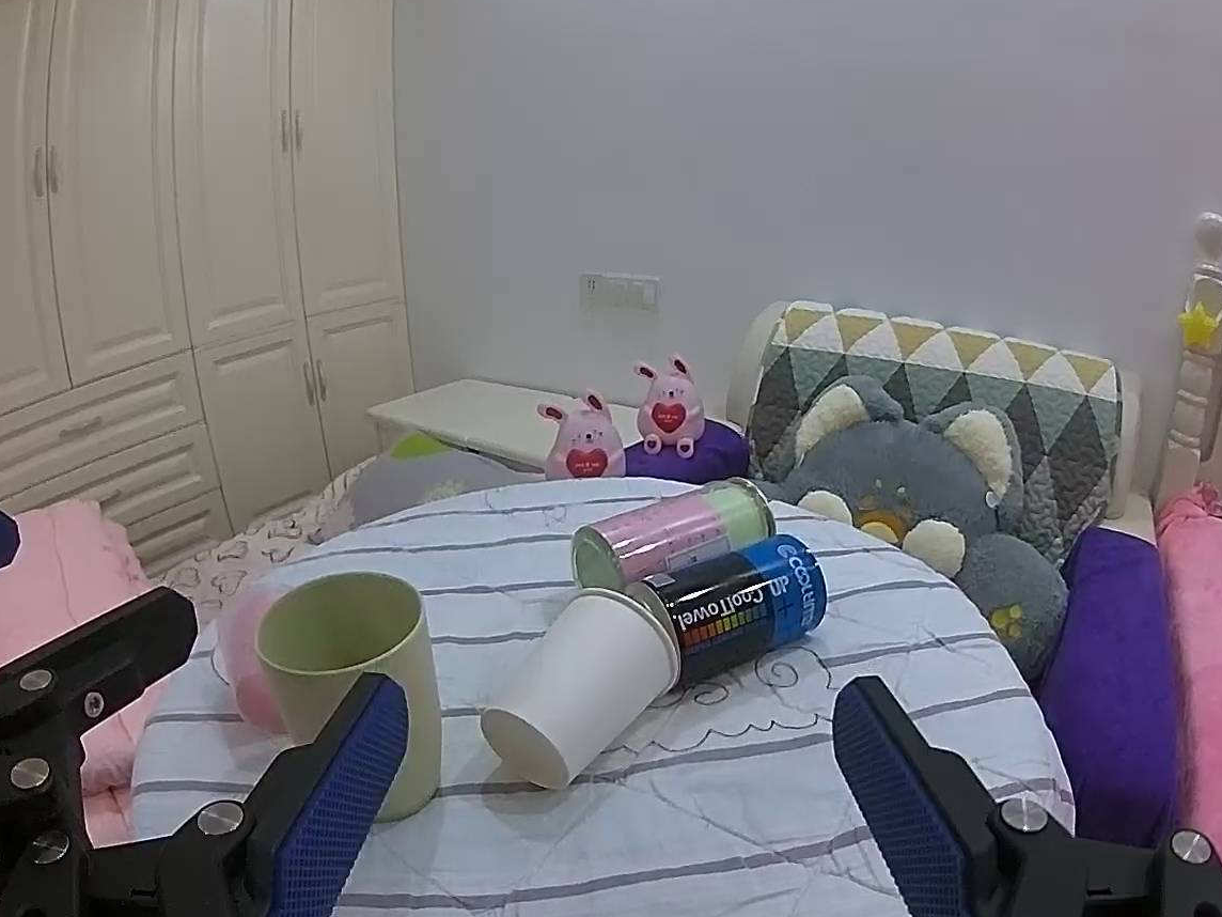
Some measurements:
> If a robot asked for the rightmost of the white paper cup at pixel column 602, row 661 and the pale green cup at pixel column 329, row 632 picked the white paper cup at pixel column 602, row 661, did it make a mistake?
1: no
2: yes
1
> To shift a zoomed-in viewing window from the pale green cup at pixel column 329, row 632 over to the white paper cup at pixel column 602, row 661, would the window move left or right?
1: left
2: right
2
